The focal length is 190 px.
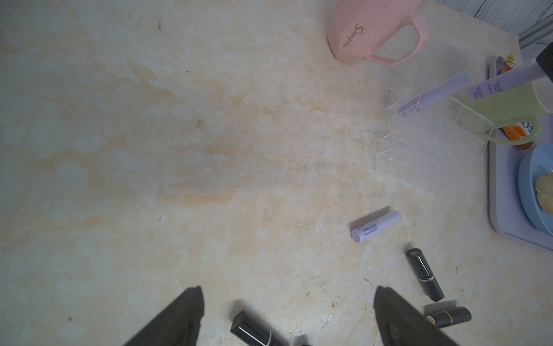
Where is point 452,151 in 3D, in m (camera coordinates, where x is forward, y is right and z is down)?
(0.357, 0.312, -0.056)

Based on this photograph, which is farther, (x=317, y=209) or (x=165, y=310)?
(x=317, y=209)

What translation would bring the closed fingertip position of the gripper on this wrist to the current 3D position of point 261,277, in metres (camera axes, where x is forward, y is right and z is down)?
(0.118, -0.024, 0.046)

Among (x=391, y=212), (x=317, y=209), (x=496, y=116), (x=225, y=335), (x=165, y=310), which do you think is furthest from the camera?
(x=496, y=116)

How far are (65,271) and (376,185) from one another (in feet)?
1.14

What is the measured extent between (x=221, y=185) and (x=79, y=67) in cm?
16.3

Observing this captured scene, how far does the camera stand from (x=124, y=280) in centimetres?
17.2

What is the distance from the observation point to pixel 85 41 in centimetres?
18.4

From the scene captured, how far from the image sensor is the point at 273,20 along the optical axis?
0.852ft

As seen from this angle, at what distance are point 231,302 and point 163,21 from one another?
0.29 meters

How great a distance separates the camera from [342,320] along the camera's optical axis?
24.0cm

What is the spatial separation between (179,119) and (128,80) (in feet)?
0.18

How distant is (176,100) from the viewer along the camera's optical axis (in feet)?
0.67

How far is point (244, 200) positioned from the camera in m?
0.22

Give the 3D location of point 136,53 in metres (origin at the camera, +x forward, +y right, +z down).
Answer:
(0.198, -0.150, -0.124)

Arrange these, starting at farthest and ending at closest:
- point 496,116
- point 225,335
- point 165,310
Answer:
point 496,116, point 225,335, point 165,310

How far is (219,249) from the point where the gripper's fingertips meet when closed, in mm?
127

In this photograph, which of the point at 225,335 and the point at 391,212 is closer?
the point at 225,335

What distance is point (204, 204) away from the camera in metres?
0.20

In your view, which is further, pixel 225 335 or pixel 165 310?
pixel 225 335

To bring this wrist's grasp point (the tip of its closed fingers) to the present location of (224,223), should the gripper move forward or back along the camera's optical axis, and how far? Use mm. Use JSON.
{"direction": "forward", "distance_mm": 112}

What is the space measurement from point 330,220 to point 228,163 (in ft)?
0.47

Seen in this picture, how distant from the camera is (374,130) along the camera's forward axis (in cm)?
29.8

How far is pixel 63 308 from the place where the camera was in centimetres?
15.6

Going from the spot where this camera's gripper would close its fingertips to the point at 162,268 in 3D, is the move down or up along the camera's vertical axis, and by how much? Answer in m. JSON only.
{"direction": "down", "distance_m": 0.025}

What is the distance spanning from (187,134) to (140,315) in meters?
0.16

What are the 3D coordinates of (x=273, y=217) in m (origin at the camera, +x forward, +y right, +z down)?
(0.226, -0.011, 0.038)
